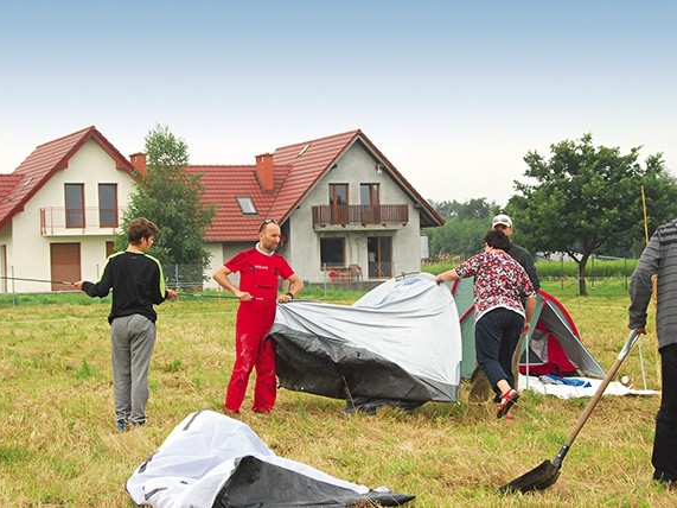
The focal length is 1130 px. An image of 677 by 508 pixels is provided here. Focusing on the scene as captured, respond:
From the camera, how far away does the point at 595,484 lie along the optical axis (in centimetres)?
704

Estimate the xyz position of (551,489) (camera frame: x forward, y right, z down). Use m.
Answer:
(6.84, 1.29, 1.42)

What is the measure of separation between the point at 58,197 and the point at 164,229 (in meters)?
8.12

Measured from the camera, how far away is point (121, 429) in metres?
9.54

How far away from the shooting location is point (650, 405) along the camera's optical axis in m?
10.5

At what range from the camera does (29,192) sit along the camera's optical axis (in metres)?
42.9

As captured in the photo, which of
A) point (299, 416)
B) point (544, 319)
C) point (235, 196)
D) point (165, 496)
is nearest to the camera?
point (165, 496)

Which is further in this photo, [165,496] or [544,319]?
[544,319]

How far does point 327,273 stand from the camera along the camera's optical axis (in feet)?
152

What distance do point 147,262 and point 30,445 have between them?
1.92 metres

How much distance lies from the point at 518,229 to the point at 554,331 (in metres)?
27.0

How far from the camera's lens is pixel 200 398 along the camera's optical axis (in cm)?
1145

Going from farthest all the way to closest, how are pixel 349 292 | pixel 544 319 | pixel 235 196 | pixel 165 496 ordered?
1. pixel 235 196
2. pixel 349 292
3. pixel 544 319
4. pixel 165 496

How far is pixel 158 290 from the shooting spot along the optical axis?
975 centimetres

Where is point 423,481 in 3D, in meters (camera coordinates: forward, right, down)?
(7.10, 0.53, 1.42)

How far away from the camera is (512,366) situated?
10.7 metres

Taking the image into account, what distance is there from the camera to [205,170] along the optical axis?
48610 millimetres

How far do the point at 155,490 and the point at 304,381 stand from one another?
4.02 m

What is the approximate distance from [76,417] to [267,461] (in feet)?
13.2

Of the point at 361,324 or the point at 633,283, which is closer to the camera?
the point at 633,283

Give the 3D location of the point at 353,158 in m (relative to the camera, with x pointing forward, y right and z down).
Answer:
(47.53, 0.65, -4.00)

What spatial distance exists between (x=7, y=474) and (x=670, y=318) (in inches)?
173

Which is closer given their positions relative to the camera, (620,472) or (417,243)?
(620,472)
